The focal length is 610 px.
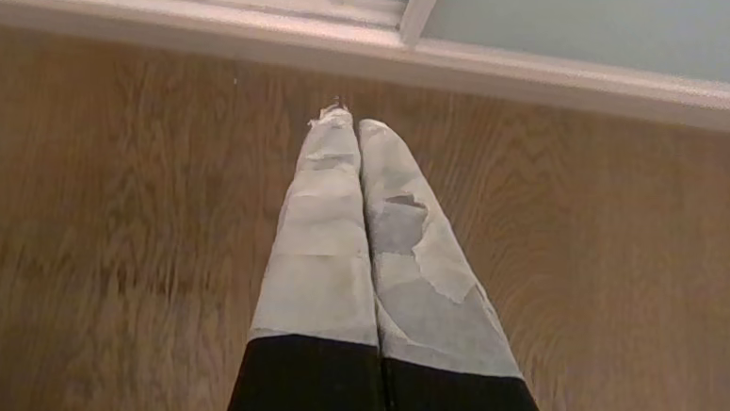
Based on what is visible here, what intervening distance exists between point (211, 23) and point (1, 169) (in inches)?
10.92

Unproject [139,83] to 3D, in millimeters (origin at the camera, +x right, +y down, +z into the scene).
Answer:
(-256, -138, 657)

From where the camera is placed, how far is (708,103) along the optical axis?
0.69m

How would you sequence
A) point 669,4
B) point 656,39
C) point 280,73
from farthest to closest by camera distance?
point 280,73 > point 656,39 > point 669,4

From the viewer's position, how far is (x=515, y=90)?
71.2 cm

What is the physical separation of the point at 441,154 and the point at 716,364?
1.201ft

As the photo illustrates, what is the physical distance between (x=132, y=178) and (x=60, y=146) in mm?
88

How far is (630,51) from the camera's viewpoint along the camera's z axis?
62.5cm

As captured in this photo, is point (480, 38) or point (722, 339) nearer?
point (480, 38)

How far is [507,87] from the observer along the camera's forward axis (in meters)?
0.70

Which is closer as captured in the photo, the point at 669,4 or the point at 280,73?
the point at 669,4

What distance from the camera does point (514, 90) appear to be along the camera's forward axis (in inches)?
28.03

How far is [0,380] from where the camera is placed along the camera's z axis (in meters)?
0.57

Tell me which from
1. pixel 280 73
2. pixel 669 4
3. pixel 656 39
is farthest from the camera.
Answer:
pixel 280 73

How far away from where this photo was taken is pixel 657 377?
0.69m

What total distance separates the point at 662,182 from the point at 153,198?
576 millimetres

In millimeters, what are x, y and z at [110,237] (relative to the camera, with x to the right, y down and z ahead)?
(-269, 33, 618)

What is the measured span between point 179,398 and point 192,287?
11.0 centimetres

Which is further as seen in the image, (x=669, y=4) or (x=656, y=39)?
(x=656, y=39)

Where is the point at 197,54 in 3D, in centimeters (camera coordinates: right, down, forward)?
(-19.4, -17.5, 67.5)

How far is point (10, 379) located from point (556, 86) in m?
0.65

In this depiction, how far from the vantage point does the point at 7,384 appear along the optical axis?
573mm

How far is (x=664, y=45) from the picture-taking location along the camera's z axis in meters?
0.61
